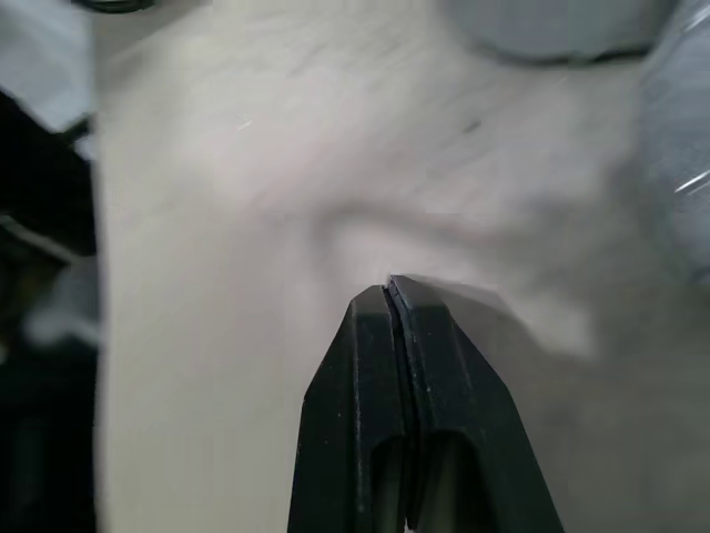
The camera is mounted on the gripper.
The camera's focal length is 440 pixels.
How far does point (577, 299) lie from the point of view of this shot, in millimeters?
92 millimeters.
I'm trying to tell which is farther from the camera, point (501, 139) or point (430, 343).
Point (501, 139).
Out of point (455, 391) and point (434, 88), which one is the farther away?
Point (434, 88).
distance from camera to point (468, 161), in millimeters?
116 millimeters.
What's the distance from my viewpoint to point (483, 202), in millimeters?
110 millimeters.
